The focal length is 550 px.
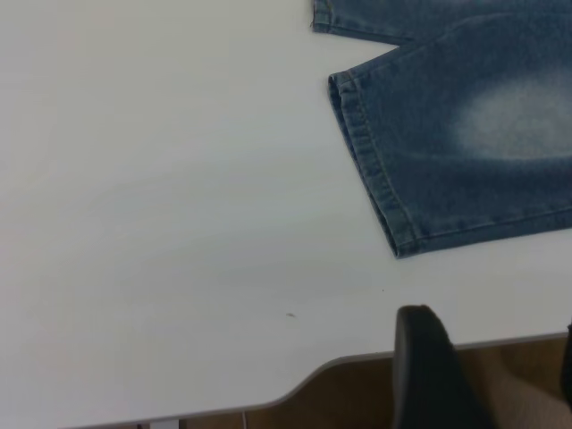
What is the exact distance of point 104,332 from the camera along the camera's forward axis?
40.6 centimetres

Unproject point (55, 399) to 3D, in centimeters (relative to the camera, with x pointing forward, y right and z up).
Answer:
(39.7, -16.9, -12.9)

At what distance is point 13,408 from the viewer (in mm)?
397

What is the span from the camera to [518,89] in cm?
42.6

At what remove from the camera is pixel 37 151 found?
45.9 centimetres

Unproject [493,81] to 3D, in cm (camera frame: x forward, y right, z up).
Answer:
(42.9, 15.7, 10.8)

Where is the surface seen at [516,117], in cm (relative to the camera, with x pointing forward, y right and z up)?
(42.3, 17.1, 7.9)

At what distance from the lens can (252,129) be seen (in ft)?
1.454

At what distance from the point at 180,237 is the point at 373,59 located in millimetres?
209

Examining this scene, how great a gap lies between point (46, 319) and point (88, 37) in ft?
0.823

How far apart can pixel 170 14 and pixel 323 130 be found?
184 millimetres

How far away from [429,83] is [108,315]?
30.4 cm

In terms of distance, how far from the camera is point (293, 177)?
0.425 metres

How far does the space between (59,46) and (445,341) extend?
49.0 centimetres

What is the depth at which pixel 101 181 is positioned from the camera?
1.448ft

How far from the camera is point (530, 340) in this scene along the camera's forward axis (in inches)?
15.18

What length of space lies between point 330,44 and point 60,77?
237 mm

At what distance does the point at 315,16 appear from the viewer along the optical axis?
1.503ft
